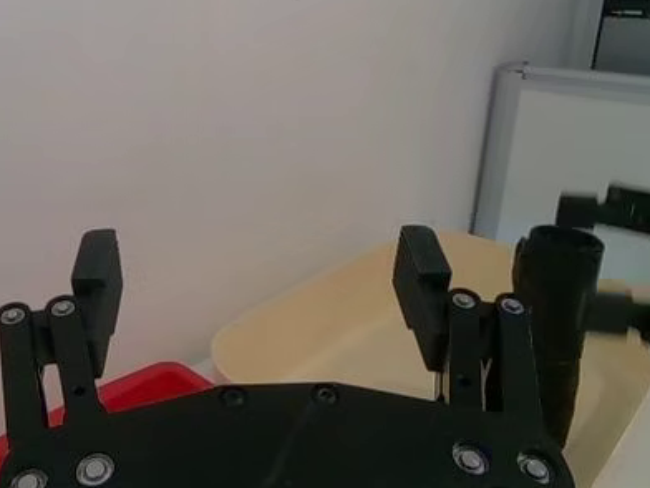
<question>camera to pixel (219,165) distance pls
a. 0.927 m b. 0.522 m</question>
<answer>b.</answer>
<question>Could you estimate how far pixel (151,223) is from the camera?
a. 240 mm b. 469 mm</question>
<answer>b.</answer>
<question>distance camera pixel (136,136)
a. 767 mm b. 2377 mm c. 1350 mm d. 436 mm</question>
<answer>d.</answer>
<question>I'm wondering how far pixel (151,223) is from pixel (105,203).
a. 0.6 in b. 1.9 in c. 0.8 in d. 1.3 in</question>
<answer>b.</answer>
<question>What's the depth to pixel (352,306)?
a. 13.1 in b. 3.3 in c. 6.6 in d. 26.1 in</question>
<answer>d.</answer>
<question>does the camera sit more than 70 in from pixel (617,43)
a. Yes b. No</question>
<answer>b.</answer>
